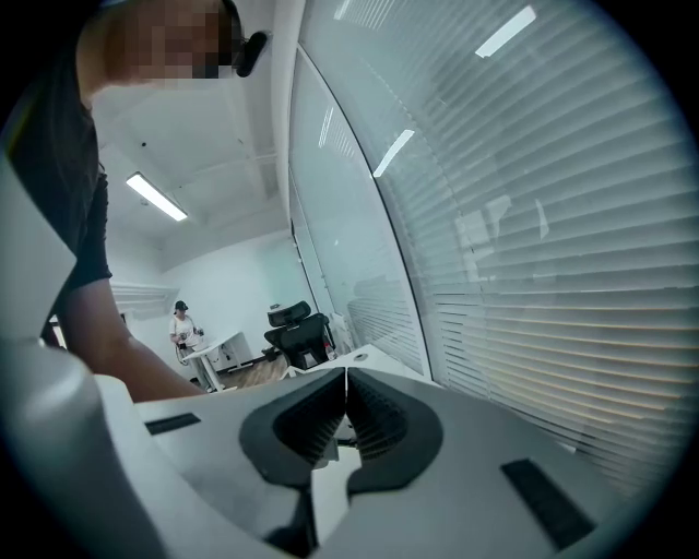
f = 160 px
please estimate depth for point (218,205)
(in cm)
267.3 cm
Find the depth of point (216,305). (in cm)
263.9 cm
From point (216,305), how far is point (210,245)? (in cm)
120.4 cm
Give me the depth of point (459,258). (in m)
0.263 m
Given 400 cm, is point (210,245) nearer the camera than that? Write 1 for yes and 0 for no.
1
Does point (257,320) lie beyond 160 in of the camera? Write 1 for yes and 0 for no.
0
